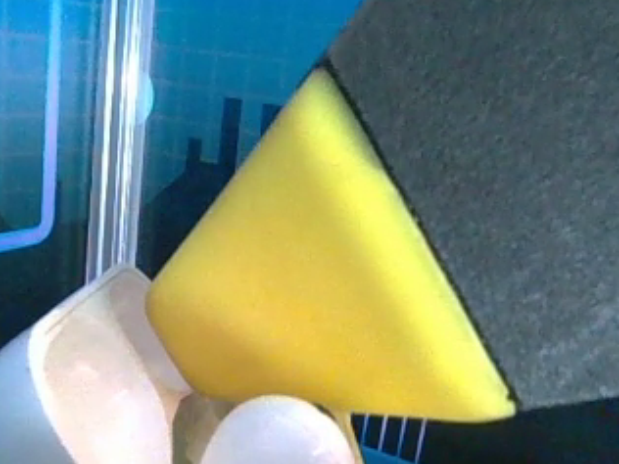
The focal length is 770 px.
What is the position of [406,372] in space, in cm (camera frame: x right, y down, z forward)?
(0.9, 1.3, 6.8)

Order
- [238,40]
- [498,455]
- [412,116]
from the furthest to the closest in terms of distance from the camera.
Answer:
[238,40] → [498,455] → [412,116]

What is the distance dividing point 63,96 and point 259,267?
711 mm

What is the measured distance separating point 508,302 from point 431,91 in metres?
0.02

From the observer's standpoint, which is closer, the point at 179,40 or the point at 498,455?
the point at 498,455

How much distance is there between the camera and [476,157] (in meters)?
0.07

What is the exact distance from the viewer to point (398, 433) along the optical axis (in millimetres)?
712

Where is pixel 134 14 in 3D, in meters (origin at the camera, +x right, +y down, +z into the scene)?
(-0.173, -0.213, 0.751)

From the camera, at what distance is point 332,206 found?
6.6cm

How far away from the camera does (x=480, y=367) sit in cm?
6.6

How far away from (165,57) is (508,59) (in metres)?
0.74

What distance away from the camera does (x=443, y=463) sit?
0.70 metres

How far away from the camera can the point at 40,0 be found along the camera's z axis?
2.245 feet

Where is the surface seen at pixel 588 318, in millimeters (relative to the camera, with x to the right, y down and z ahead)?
(24, 7, 66)

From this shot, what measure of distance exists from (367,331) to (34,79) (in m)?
0.69

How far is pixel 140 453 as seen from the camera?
0.213 ft

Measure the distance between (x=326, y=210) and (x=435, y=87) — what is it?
1.4 centimetres

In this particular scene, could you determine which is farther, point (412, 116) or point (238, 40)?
point (238, 40)

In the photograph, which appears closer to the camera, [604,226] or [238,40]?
[604,226]

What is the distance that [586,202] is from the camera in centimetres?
6.5

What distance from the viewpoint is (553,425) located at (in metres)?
0.65

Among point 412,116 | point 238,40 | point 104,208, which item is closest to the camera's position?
point 412,116

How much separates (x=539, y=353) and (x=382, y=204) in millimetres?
19
